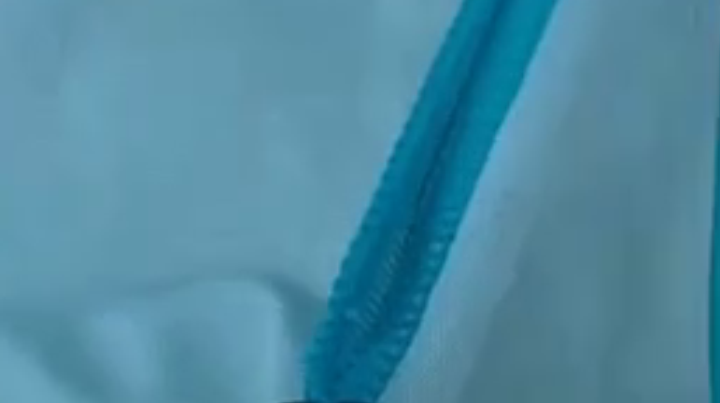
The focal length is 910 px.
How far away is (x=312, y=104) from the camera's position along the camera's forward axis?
229mm

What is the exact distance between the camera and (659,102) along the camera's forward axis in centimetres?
23.4

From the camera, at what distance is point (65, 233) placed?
0.21 metres

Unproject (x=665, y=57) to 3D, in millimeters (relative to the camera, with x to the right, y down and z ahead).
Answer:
(74, -35, 238)

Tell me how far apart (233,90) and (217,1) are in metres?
0.03

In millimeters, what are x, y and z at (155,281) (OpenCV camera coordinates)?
(-49, 19, 211)

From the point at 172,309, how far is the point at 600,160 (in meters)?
0.11

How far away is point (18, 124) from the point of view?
224 mm

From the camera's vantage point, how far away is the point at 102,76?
0.753 ft

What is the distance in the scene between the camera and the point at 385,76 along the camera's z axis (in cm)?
23.2

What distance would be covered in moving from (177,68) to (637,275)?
12.2 cm

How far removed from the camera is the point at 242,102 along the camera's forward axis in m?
0.23

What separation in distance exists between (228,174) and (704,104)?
117mm

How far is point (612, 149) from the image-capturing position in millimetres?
229

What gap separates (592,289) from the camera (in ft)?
0.71

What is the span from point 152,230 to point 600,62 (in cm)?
11.8

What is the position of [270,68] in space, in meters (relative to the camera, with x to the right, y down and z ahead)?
(-0.023, -0.033, 0.232)
